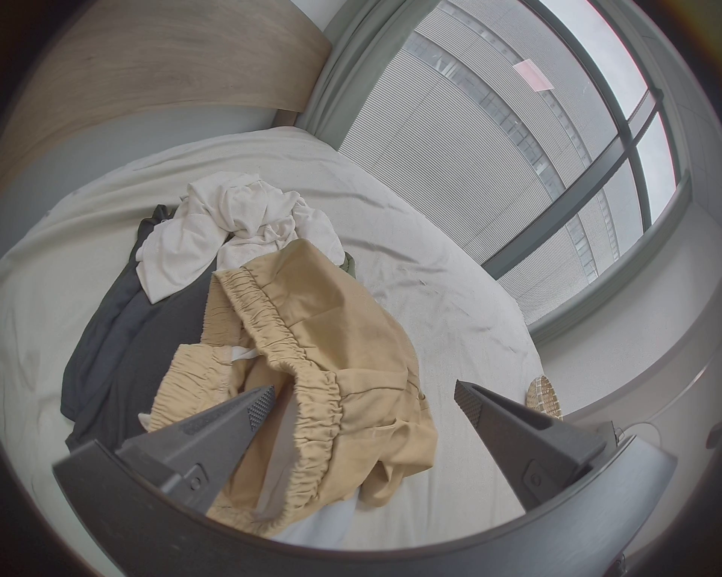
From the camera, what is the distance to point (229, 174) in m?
0.23

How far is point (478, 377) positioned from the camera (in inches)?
16.47

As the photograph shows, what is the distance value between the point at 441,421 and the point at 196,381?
0.36 m

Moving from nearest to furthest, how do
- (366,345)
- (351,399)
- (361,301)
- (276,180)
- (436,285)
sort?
(351,399) < (366,345) < (361,301) < (276,180) < (436,285)

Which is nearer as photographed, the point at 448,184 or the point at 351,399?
the point at 351,399

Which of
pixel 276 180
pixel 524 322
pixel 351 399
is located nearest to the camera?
pixel 351 399

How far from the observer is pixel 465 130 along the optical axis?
2.726 ft

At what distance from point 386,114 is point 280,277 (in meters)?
1.19

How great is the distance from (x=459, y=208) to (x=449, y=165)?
11.36 inches

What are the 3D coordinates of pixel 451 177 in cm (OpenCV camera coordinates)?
(55.3, -68.0, 102.5)

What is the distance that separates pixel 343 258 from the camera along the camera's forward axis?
34.0cm

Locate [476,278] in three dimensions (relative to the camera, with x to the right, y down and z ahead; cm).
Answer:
(60.1, -5.6, 92.9)

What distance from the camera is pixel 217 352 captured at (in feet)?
0.40

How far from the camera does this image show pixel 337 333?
0.487ft

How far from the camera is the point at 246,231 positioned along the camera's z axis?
22.7cm

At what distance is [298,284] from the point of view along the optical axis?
0.16 metres

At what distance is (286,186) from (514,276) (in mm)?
1650

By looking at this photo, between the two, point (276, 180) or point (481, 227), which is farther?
point (481, 227)

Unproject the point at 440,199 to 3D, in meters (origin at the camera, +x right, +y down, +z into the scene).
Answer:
(0.507, -0.569, 1.127)

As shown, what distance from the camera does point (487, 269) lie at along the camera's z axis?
1343mm

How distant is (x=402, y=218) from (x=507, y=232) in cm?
98.4

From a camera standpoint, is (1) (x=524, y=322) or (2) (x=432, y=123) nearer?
(2) (x=432, y=123)

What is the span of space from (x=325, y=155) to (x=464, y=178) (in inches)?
33.31
